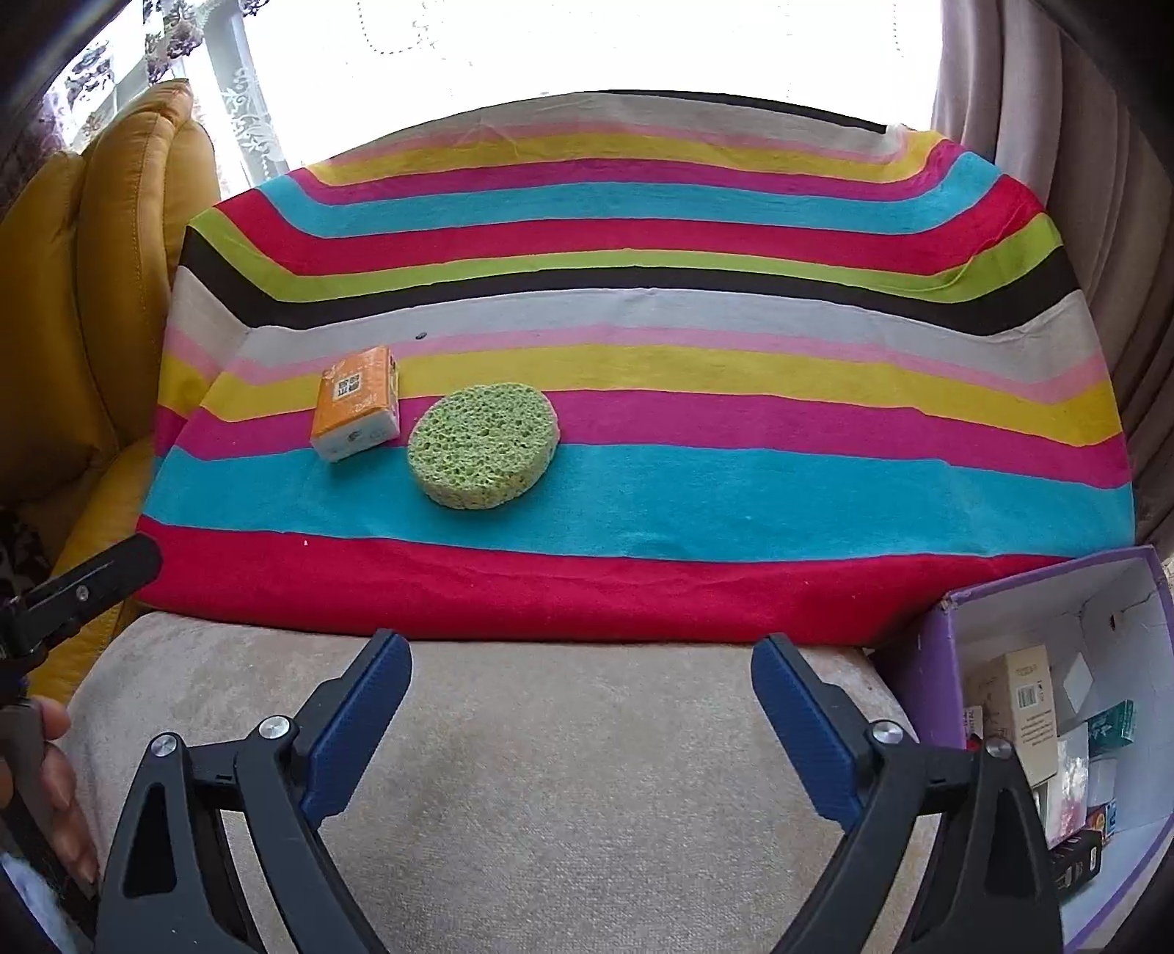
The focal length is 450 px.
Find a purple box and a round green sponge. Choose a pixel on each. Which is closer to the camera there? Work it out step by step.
Purple box: pixel (918, 661), depth ≈ 16.1 cm
Round green sponge: pixel (483, 445), depth ≈ 21.9 cm
Comparison: 16.1 < 21.9
Closer: purple box
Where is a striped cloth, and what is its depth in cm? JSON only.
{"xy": [734, 485], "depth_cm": 20.7}
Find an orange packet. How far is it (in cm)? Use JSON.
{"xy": [356, 412], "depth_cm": 22.9}
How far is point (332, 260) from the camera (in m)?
0.407
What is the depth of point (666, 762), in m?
0.115
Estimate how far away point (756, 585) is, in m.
0.174
